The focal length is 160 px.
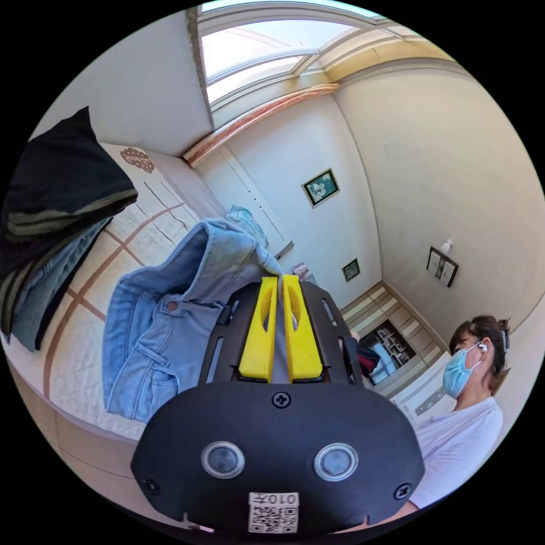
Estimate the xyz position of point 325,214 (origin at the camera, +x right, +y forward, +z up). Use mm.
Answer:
(1038, 3005, 1316)

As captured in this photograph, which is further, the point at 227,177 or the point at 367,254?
the point at 367,254

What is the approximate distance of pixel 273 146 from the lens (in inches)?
80.94

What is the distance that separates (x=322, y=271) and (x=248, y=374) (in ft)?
13.19

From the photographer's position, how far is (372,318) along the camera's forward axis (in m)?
4.56

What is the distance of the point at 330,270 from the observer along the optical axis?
3.94 metres

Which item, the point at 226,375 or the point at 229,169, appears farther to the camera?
the point at 229,169

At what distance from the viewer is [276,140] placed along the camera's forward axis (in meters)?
2.00

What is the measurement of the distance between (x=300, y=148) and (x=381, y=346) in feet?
18.37

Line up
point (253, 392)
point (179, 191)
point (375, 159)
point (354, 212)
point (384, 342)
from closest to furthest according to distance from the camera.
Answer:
1. point (253, 392)
2. point (179, 191)
3. point (375, 159)
4. point (354, 212)
5. point (384, 342)

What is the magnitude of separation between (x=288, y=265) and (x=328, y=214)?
4.666 ft

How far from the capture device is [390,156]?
1.72 meters

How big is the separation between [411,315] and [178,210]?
228.56 inches

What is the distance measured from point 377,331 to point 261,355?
570.6 cm

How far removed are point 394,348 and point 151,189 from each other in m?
5.96

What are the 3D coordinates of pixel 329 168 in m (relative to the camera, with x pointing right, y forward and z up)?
(1.028, 2.431, 2.053)

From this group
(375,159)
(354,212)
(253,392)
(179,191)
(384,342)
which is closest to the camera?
(253,392)

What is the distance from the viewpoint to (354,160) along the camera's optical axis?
7.808ft

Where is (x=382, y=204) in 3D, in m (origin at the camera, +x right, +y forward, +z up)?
(2.324, 2.723, 1.587)

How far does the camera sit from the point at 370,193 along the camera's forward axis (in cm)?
284.8

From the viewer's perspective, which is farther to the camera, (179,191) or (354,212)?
(354,212)

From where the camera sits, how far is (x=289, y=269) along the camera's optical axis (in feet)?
11.66

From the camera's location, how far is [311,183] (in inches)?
101.26
